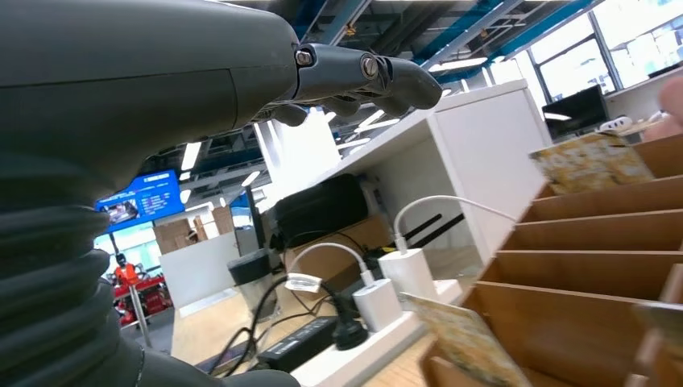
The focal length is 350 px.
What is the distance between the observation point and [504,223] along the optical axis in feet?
1.43
